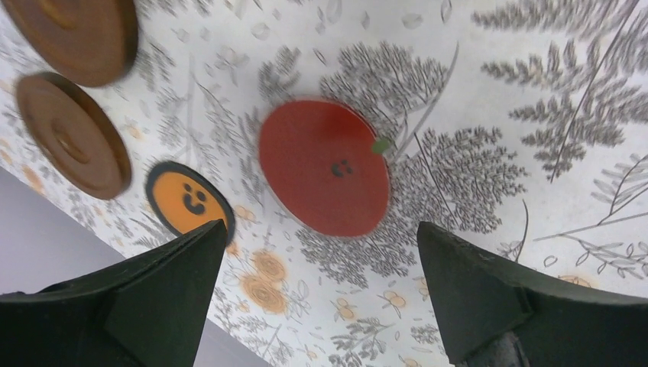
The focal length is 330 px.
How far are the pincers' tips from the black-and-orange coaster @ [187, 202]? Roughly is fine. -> 6 in in a straight line.
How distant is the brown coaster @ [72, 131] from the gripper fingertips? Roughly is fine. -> That's about 9 in.
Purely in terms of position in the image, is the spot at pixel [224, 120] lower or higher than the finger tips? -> In the image, the spot at pixel [224, 120] appears higher than the finger tips.
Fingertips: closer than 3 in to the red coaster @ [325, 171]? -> yes
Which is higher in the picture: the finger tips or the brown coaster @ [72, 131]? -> The brown coaster @ [72, 131] is higher in the picture.
